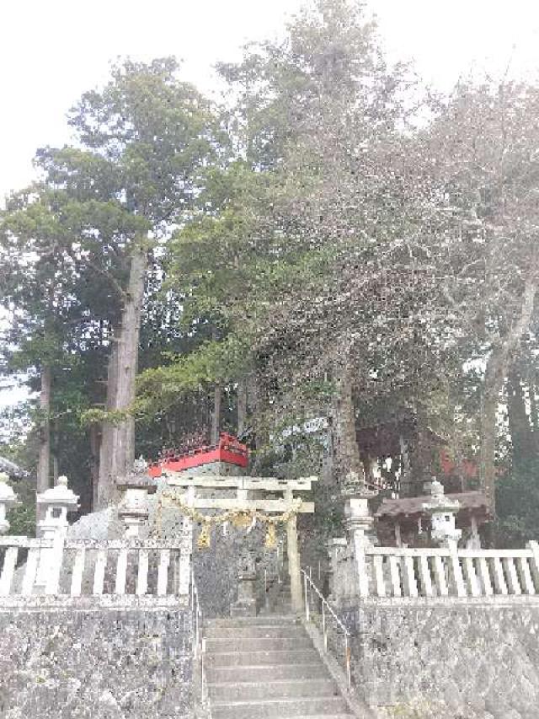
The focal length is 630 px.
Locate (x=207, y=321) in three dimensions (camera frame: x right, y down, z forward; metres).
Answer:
(-1.88, -1.15, 19.08)

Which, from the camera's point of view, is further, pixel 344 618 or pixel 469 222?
pixel 469 222

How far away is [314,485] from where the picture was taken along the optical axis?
14867 millimetres

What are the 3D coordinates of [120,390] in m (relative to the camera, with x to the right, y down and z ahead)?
(-4.21, 0.88, 17.67)

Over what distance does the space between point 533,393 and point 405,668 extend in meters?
11.4

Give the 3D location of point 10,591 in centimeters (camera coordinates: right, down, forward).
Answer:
(-306, 274, 742)

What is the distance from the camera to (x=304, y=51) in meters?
19.1

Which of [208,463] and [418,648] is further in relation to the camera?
[208,463]

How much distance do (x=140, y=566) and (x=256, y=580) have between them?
5.88 metres

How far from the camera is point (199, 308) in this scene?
14.6m

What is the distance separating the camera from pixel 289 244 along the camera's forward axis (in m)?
14.3

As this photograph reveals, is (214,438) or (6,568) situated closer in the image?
(6,568)

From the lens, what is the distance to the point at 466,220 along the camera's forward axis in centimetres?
1227

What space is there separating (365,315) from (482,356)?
398cm

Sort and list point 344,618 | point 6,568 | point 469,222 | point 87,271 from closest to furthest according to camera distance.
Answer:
point 6,568, point 344,618, point 469,222, point 87,271

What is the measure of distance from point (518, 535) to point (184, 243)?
10.2 m

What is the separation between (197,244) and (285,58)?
8.65 meters

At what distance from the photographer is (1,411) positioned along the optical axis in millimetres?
22406

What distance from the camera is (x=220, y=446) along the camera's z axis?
52.2ft

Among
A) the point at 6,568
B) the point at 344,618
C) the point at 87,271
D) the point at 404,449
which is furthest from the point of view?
the point at 87,271

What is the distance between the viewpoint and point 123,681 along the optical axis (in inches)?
271

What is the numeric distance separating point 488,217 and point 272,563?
8.58m

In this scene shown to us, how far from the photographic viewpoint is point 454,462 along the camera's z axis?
44.0 ft
